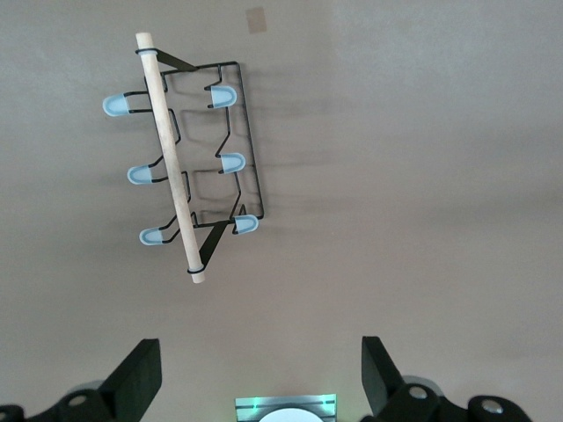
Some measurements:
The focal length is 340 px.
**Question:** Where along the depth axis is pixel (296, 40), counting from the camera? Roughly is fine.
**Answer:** 46 centimetres

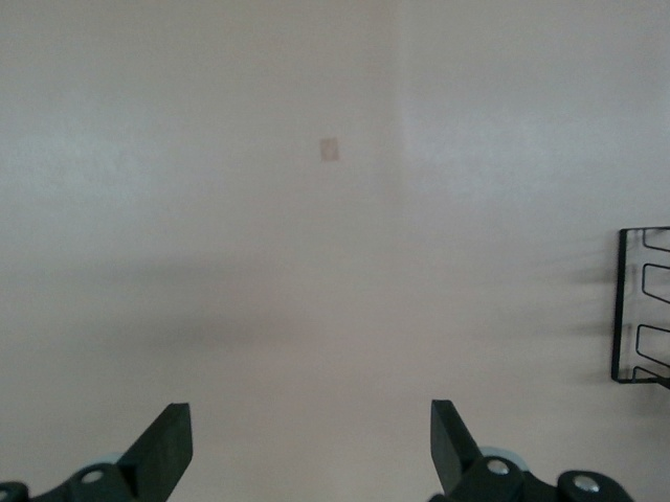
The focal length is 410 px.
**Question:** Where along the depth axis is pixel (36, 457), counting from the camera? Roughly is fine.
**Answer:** 60 centimetres

